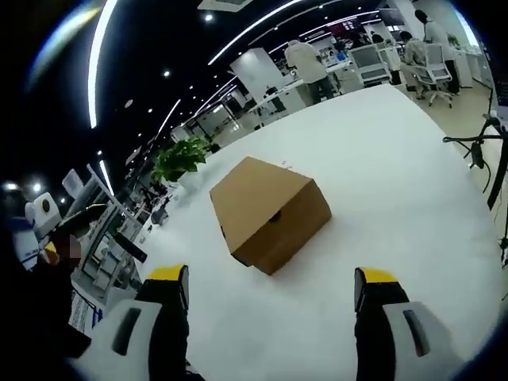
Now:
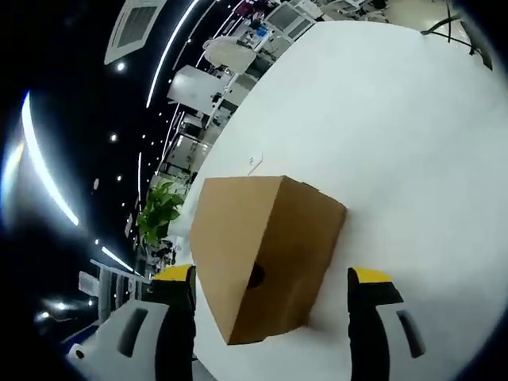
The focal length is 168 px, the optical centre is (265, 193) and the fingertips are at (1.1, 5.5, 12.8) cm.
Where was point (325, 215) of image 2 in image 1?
[320, 211]
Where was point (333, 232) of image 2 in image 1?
[319, 223]
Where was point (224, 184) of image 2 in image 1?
[263, 166]
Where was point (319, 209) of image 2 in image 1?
[318, 206]
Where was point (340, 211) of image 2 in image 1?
[328, 214]
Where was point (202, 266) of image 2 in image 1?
[222, 209]
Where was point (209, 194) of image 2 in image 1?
[246, 167]
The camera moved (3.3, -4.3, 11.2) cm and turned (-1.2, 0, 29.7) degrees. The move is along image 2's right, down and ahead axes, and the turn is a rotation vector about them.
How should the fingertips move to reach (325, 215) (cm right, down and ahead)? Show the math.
Match in image 1: (320, 211)
Lens distortion: small
With the camera's turn undone = (320, 211) rotated by (1.2, 0, -29.7) degrees = (321, 178)
Parallax in y = 178 − 215 = -37 px
Pixels from centre = 178 − 193 = -15 px
Depth = (focal length × move down − pixels from centre × move ahead) ÷ parallax = (168 × (-4.3) − (-15) × 11.2) ÷ (-37) = (-722.4 − (-168)) ÷ (-37) = -554.4 ÷ (-37) = 15.0 cm
Right of the camera ≈ 5.6 cm
Down from the camera ≈ 2.1 cm
From the fingertips = (right, down, depth) − fingertips = (5.6, 2.1, 15.0) − (1.1, 5.5, 12.8) = (4.5, -3.4, 2.2) cm
Between the fingers? no
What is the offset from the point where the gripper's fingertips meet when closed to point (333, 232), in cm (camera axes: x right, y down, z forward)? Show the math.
Match in image 1: (319, 223)
Lens distortion: small
With the camera's turn undone = (319, 223) rotated by (1.2, 0, -29.7) degrees = (326, 189)
Parallax in y = 189 − 232 = -43 px
Pixels from centre = 189 − 193 = -4 px
Depth = (focal length × move down − pixels from centre × move ahead) ÷ parallax = (168 × (-4.3) − (-4) × 11.2) ÷ (-43) = (-722.4 − (-44.8)) ÷ (-43) = -677.6 ÷ (-43) = 15.8 cm
Right of the camera ≈ 6.9 cm
Down from the camera ≈ 3.9 cm
From the fingertips = (right, down, depth) − fingertips = (6.9, 3.9, 15.8) − (1.1, 5.5, 12.8) = (5.8, -1.6, 3.0) cm
Between the fingers? no
